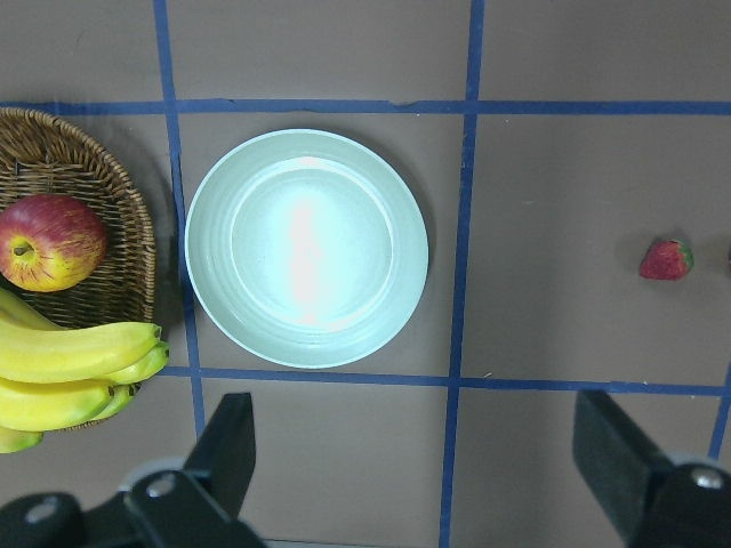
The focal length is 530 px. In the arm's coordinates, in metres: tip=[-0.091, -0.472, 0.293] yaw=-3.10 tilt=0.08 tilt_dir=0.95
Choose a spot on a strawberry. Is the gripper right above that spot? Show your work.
Strawberry: pixel (668, 259)
Spot straight below the gripper: (414, 228)
Offset right in the image ≈ 0.197 m
Offset up in the image ≈ -0.026 m
Image right, in the arm's axes = (cos(yaw), sin(yaw)) = (cos(-3.10), sin(-3.10)) = (-0.999, -0.042)
Image up, in the arm's axes = (-sin(yaw), cos(yaw)) = (0.042, -0.999)
Move = offset right × image right + offset up × image up = 0.197 × (-0.999, -0.042) + (-0.026) × (0.042, -0.999) = (-0.198, 0.018) m
Target = tip + move = (-0.091, -0.472) + (-0.198, 0.018) = (-0.289, -0.454) m
Distance to move = √((-0.198)² + 0.018²) = 0.199 m
Lined up (within 0.02 m)? 0.199 ≥ 0.02, so no
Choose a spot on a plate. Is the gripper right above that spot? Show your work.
Plate: pixel (308, 246)
Spot straight below the gripper: (414, 228)
Offset right in the image ≈ -0.088 m
Offset up in the image ≈ -0.017 m
Image right, in the arm's axes = (cos(yaw), sin(yaw)) = (cos(-3.10), sin(-3.10)) = (-0.999, -0.042)
Image up, in the arm's axes = (-sin(yaw), cos(yaw)) = (0.042, -0.999)
Move = offset right × image right + offset up × image up = -0.088 × (-0.999, -0.042) + (-0.017) × (0.042, -0.999) = (0.087, 0.021) m
Target = tip + move = (-0.091, -0.472) + (0.087, 0.021) = (-0.004, -0.451) m
Distance to move = √(0.087² + 0.021²) = 0.089 m
Lined up (within 0.02 m)? 0.089 ≥ 0.02, so no
